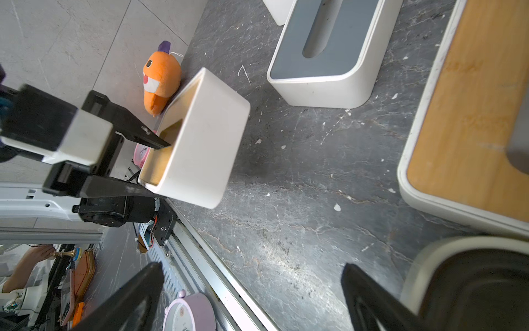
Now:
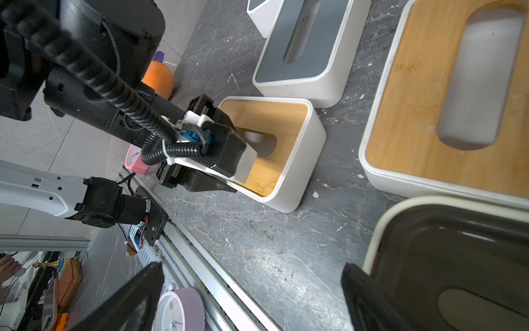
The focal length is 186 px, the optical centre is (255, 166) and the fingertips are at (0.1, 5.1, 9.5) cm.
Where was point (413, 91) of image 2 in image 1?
[473, 98]
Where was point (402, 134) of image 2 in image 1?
[456, 153]
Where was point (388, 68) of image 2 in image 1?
[438, 67]
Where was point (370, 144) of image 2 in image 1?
[413, 162]
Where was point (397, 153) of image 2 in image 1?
[450, 176]
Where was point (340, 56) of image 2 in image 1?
[373, 50]
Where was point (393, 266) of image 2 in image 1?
[444, 319]
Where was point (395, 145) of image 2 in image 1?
[447, 166]
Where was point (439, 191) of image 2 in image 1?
[508, 230]
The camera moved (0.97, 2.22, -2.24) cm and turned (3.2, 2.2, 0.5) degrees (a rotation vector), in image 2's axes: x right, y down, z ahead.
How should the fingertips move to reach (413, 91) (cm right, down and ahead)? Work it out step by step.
Match in image 1: (473, 98)
Lens distortion: small
Without the rotation = (473, 98) rotated by (-3.2, -2.2, -0.5) degrees = (453, 110)
Shift in x = 453 − 413 = 40 px
Pixels from centre = 453 − 255 = 198 px
Depth = (focal length × move right − pixels from centre × move ahead) ÷ shift = (186 × 0.97 − 198 × (-2.24)) ÷ 40 = (180.42 − (-443.52)) ÷ 40 = 623.94 ÷ 40 = 15.6 cm
Right of the camera ≈ 13.4 cm
Down from the camera ≈ -5.8 cm
Offset = (right, down, depth) − fingertips = (13.4, -5.8, 15.6) − (0.1, 5.1, 9.5) = (13.3, -10.9, 6.1) cm
Is that point where the fingertips would close? no
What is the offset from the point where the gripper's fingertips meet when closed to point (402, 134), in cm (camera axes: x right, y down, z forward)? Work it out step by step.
Match in image 1: (456, 153)
Lens distortion: small
Without the rotation = (456, 153) rotated by (-3.2, -2.2, -0.5) degrees = (441, 162)
Shift in x = 441 − 402 = 39 px
Pixels from centre = 441 − 255 = 186 px
Depth = (focal length × move right − pixels from centre × move ahead) ÷ shift = (186 × 0.97 − 186 × (-2.24)) ÷ 39 = (180.42 − (-416.64)) ÷ 39 = 597.06 ÷ 39 = 15.3 cm
Right of the camera ≈ 12.2 cm
Down from the camera ≈ -2.4 cm
Offset = (right, down, depth) − fingertips = (12.2, -2.4, 15.3) − (0.1, 5.1, 9.5) = (12.1, -7.5, 5.8) cm
Is that point where the fingertips would close? no
